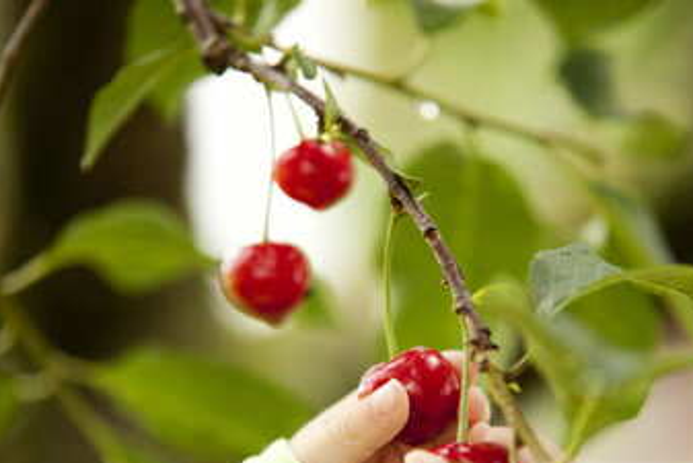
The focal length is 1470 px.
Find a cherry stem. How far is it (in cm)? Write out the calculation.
Location: (272, 163)
Endpoints: (266, 239), (270, 89)
Apparent size = √((270 − 266)² + (239 − 89)²) = 150 px
True size ≈ 3.4 cm
Distance from the camera = focal length × true size / apparent size = 1470 × 3.4 / 150 = 33.3 cm
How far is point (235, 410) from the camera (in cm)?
44.0
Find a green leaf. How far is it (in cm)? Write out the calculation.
Location: (200, 402)
Endpoints: (97, 375), (297, 426)
Apparent size = √((297 − 97)² + (426 − 375)²) = 206 px
True size ≈ 6.2 cm
Distance from the camera = focal length × true size / apparent size = 1470 × 6.2 / 206 = 44.2 cm
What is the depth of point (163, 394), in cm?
44.6
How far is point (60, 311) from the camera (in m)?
0.570
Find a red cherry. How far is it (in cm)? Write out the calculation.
Location: (420, 392)
Endpoints: (391, 359), (447, 422)
Apparent size = √((447 − 391)² + (422 − 359)²) = 84 px
True size ≈ 1.6 cm
Distance from the camera = focal length × true size / apparent size = 1470 × 1.6 / 84 = 28.0 cm
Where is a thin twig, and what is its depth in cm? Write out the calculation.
Location: (459, 110)
Endpoints: (266, 40), (603, 159)
Apparent size = √((603 − 266)² + (159 − 40)²) = 357 px
True size ≈ 9.0 cm
Distance from the camera = focal length × true size / apparent size = 1470 × 9.0 / 357 = 37.1 cm
